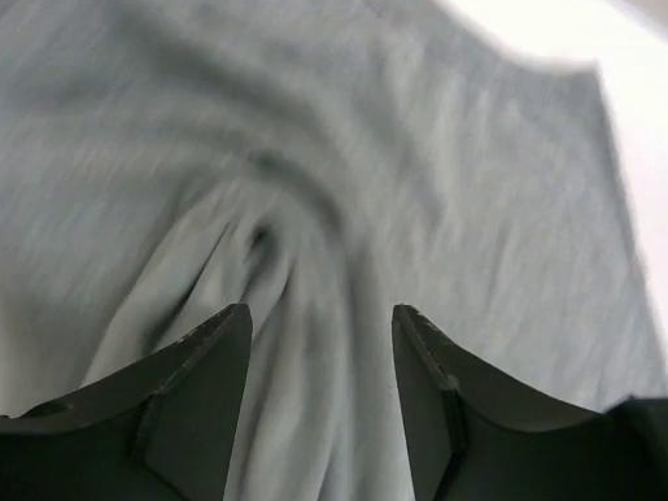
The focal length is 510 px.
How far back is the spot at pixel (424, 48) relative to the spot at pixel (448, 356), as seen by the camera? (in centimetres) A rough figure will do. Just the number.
14
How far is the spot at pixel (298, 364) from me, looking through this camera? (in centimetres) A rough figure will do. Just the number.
20
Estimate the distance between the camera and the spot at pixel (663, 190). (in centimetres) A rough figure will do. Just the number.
27
